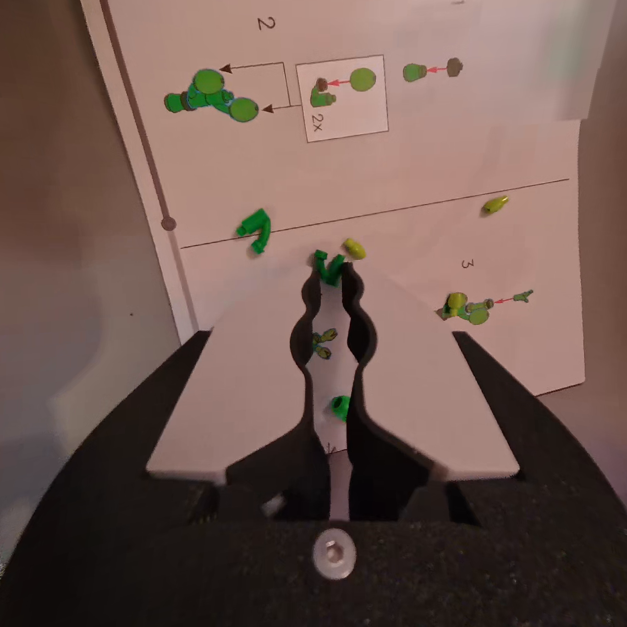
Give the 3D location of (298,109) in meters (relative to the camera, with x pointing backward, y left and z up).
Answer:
(-0.132, 0.005, 0.075)

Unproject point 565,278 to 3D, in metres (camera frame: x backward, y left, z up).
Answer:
(-0.161, -0.116, 0.017)

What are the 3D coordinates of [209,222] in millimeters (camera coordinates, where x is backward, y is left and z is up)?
(-137, 38, 34)

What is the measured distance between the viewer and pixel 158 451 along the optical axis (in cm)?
6.9

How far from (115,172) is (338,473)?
0.148 m

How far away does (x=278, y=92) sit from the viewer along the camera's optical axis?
0.130 m

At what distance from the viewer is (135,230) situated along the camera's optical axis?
135 millimetres

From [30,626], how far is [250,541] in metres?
0.028

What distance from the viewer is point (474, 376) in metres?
0.080

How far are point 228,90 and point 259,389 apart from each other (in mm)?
107

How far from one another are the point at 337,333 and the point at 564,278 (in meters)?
0.108

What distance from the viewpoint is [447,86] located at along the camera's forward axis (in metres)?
0.136

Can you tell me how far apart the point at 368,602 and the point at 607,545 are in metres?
0.037

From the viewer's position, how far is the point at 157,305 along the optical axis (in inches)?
5.56

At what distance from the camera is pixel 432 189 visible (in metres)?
0.145

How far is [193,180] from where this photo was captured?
133mm

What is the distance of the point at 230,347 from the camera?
9.0 centimetres
